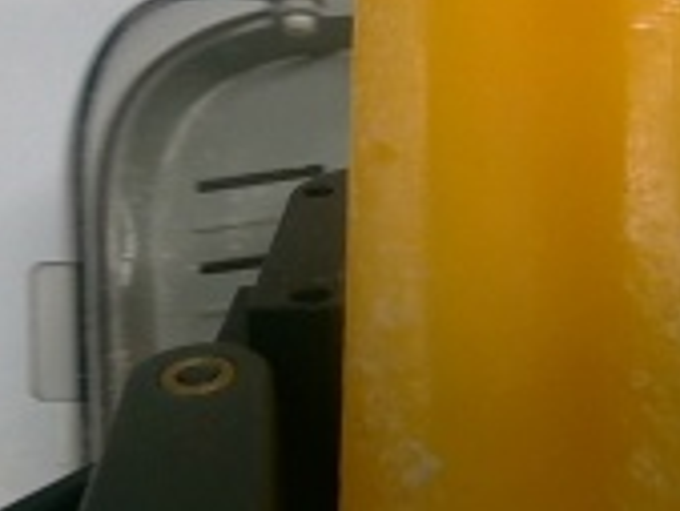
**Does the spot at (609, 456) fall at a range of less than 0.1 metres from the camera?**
yes

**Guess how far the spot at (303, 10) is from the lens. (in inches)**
around 6.3 inches

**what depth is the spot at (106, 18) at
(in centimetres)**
around 20.8 centimetres

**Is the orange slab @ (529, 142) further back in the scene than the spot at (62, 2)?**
no

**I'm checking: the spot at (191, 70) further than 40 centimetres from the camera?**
no

